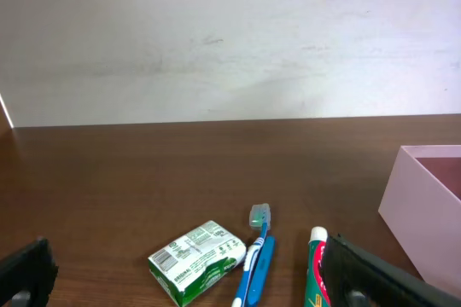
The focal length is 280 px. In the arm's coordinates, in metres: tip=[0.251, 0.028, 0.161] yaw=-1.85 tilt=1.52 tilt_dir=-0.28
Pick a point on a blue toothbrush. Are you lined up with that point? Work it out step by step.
Blue toothbrush: pixel (260, 213)
Spot straight below the gripper: below the picture
Error right in the picture ≈ 0.073 m
Error up in the picture ≈ 0.189 m
Picture right, in the arm's axes = (cos(yaw), sin(yaw)) = (cos(-1.85), sin(-1.85)) = (-0.276, -0.961)
Picture up, in the arm's axes = (-sin(yaw), cos(yaw)) = (0.961, -0.276)
Move = error right × picture right + error up × picture up = 0.073 × (-0.276, -0.961) + 0.189 × (0.961, -0.276) = (0.161, -0.122) m
Goal = tip + move = (0.251, 0.028) + (0.161, -0.122) = (0.412, -0.094) m
Length of the move = √(0.161² + (-0.122)²) = 0.202 m
Lined up (within 0.02 m)? 0.202 ≥ 0.02, so no
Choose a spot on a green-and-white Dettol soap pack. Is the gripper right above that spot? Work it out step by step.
Green-and-white Dettol soap pack: pixel (194, 261)
Spot straight below the gripper: below the picture
Error right in the picture ≈ -0.006 m
Error up in the picture ≈ 0.109 m
Picture right, in the arm's axes = (cos(yaw), sin(yaw)) = (cos(-1.85), sin(-1.85)) = (-0.276, -0.961)
Picture up, in the arm's axes = (-sin(yaw), cos(yaw)) = (0.961, -0.276)
Move = error right × picture right + error up × picture up = -0.006 × (-0.276, -0.961) + 0.109 × (0.961, -0.276) = (0.106, -0.024) m
Goal = tip + move = (0.251, 0.028) + (0.106, -0.024) = (0.357, 0.004) m
Length of the move = √(0.106² + (-0.024)²) = 0.109 m
Lined up (within 0.02 m)? 0.109 ≥ 0.02, so no
